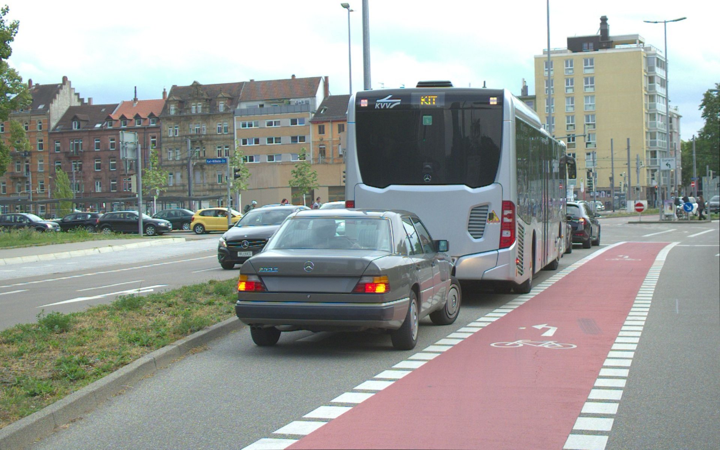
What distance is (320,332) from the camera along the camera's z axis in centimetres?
1239

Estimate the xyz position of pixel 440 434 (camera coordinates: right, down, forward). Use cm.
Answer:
(54, 140, 842)

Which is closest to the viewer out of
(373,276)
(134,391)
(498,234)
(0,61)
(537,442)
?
(537,442)

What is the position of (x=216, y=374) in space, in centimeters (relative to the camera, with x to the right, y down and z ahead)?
(-125, 135, 1131)

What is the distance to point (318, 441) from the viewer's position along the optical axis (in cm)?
810

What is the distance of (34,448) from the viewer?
786cm

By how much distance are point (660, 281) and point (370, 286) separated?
1376 cm

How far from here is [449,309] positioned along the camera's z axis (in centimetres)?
1508

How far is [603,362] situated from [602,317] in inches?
195

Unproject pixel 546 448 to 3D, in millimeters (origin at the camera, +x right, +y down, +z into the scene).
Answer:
(1166, 1401, 7945)

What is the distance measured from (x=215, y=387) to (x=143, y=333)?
396 centimetres

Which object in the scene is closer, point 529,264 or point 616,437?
point 616,437

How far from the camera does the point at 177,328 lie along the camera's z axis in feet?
47.6

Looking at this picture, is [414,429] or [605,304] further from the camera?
[605,304]

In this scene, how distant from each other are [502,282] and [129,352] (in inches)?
341

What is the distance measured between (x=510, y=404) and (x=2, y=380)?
4146 millimetres

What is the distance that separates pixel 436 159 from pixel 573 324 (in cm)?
357

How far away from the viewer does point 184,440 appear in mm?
8193

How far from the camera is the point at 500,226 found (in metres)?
18.3

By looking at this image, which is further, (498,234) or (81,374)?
(498,234)

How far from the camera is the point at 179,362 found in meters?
11.9

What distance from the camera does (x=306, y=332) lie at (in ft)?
43.3

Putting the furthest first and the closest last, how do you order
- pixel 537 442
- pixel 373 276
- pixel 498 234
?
pixel 498 234
pixel 373 276
pixel 537 442
